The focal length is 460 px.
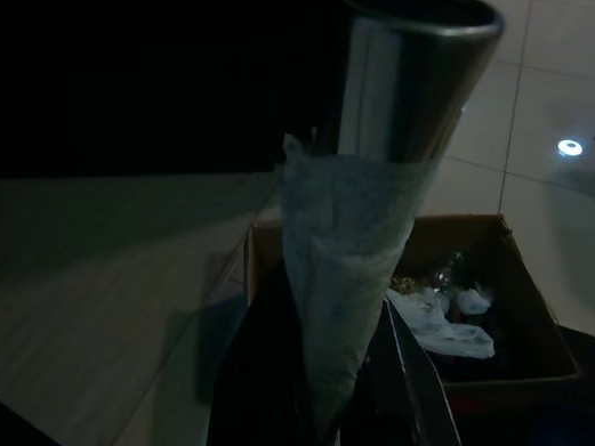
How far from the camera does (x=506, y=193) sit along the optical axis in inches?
44.67

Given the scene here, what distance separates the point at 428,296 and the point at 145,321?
0.535 metres

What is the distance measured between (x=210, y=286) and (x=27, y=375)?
0.367 meters

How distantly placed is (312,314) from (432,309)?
0.718 meters

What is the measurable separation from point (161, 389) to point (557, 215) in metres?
0.956

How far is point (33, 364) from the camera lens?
0.825 meters

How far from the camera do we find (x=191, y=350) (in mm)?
853

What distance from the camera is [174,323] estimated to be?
885 mm

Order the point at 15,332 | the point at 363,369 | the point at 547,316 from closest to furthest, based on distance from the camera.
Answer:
1. the point at 363,369
2. the point at 547,316
3. the point at 15,332

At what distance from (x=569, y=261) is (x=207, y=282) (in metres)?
0.779

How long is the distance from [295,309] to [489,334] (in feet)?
2.606

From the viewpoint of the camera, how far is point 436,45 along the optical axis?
7.2 cm

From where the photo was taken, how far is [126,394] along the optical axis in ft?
2.633

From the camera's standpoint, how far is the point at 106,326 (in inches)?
34.42

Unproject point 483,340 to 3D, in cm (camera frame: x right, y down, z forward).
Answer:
(29.2, 18.5, 72.0)

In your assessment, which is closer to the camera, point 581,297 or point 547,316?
point 547,316

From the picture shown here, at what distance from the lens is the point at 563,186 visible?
1.151 m

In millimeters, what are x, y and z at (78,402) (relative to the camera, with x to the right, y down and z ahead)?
(-389, 318, 791)

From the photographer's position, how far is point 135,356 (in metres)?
0.843

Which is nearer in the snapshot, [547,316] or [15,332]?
[547,316]

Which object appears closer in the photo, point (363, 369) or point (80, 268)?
point (363, 369)

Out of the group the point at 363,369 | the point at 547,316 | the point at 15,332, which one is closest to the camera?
the point at 363,369

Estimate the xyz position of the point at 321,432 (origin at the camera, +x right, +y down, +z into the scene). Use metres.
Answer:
(0.004, 0.034, 0.074)
